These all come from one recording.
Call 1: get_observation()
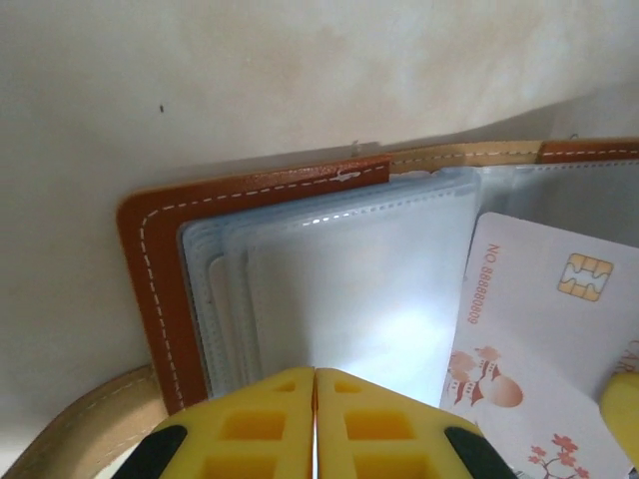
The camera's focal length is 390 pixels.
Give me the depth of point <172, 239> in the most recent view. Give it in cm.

7.4 centimetres

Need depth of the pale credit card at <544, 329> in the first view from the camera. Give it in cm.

10.3 centimetres

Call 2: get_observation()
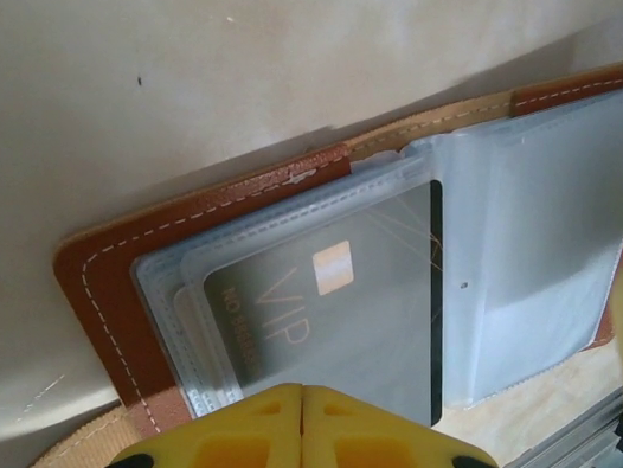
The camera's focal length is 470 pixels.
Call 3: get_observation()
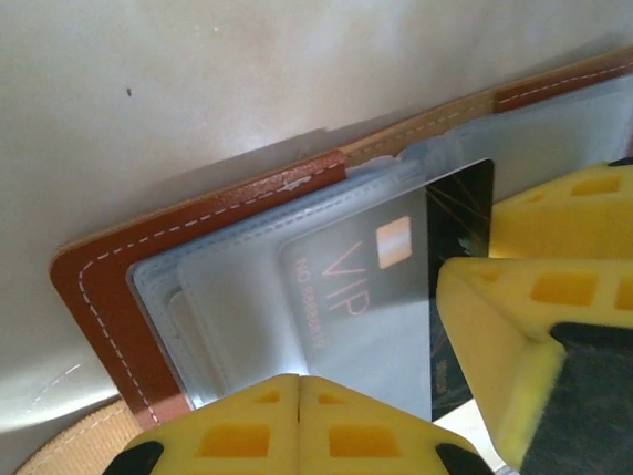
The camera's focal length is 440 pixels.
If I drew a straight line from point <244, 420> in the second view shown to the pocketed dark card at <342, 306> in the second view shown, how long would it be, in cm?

3.7 centimetres

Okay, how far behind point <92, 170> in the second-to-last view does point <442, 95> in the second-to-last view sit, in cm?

3.1 centimetres

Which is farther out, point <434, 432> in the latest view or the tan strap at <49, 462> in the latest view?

the tan strap at <49, 462> in the latest view

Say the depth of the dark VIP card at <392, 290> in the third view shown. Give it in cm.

10.3 centimetres

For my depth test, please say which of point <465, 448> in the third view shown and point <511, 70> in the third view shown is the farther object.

point <511, 70> in the third view shown

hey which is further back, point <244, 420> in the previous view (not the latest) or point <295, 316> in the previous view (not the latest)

point <295, 316> in the previous view (not the latest)

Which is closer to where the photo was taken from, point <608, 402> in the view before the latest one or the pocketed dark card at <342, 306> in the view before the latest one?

the pocketed dark card at <342, 306> in the view before the latest one

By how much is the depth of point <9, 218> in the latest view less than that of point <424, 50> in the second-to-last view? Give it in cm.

3.0 centimetres

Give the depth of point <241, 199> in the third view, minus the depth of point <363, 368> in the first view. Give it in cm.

-2.2 centimetres

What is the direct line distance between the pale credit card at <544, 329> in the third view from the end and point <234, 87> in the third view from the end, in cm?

9.7 centimetres

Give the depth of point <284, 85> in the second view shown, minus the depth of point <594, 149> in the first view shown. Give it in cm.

-2.2 centimetres

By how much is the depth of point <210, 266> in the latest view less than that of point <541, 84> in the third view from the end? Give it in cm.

2.2 centimetres

